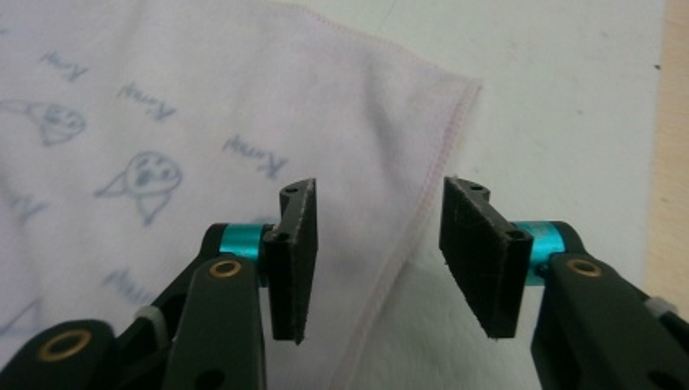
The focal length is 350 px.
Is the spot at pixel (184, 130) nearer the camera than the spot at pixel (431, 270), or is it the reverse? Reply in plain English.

That's the spot at pixel (431, 270).

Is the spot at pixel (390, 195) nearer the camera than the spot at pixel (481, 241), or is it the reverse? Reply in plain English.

That's the spot at pixel (481, 241).

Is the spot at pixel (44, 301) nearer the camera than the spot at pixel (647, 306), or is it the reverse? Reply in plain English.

That's the spot at pixel (647, 306).

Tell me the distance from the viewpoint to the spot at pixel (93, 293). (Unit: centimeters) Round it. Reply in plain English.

It's roughly 11 centimetres from the lens.

